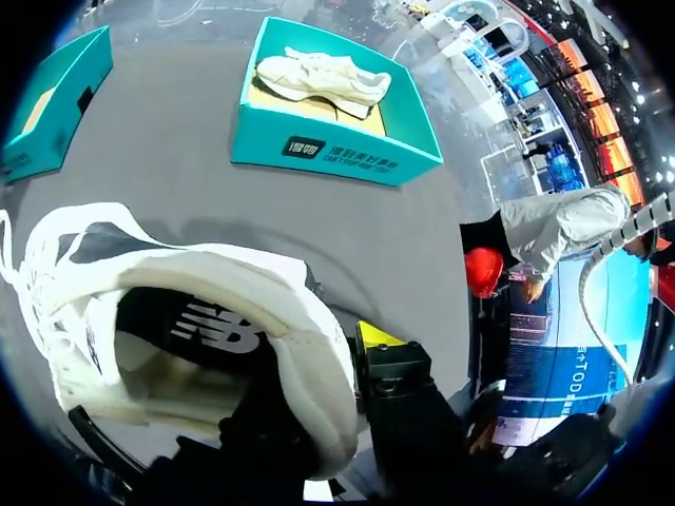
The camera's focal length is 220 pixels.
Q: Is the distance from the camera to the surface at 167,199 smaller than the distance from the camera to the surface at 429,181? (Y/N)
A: Y
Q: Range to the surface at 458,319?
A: approximately 22 inches
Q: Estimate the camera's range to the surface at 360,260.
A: approximately 16 inches
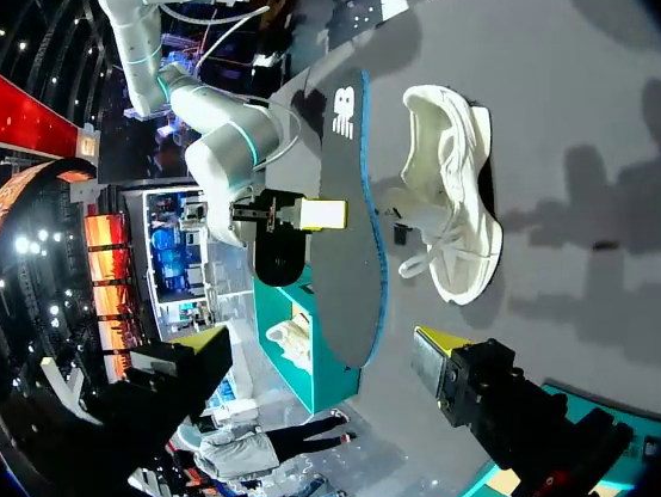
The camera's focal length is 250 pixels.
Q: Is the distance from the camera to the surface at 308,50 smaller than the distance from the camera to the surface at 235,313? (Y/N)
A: Y
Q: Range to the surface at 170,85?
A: approximately 17 inches
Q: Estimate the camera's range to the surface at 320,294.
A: approximately 9 inches
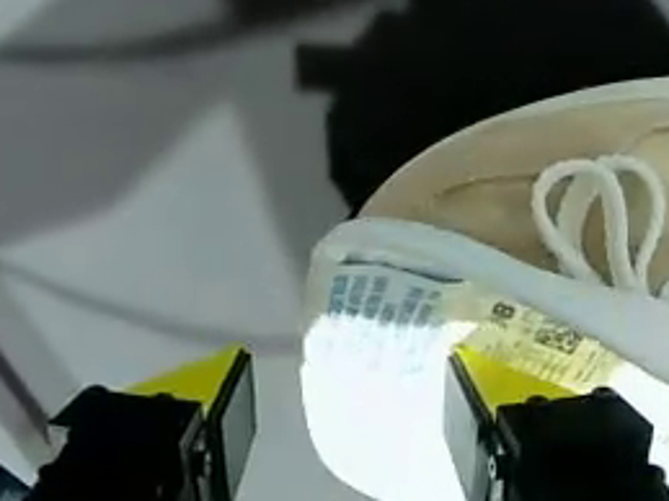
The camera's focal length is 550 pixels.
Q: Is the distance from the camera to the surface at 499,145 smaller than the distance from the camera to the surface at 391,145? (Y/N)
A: Y
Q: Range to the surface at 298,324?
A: approximately 9 inches
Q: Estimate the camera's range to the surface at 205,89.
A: approximately 8 inches
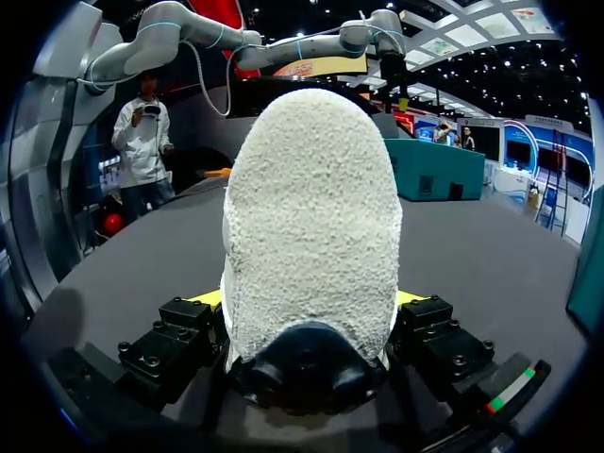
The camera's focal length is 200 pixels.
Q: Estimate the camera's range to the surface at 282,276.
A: approximately 2 inches
